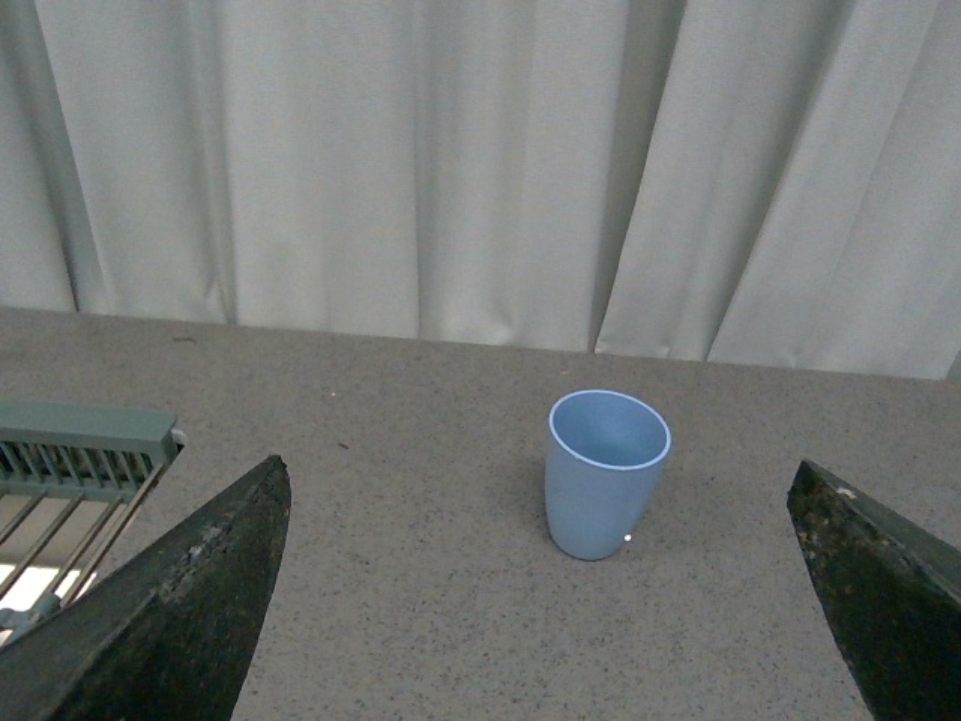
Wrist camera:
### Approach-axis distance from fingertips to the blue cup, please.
Roughly 27.3 centimeters ahead of the tips.

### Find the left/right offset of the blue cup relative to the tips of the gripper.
From here, 8.5 centimeters right.

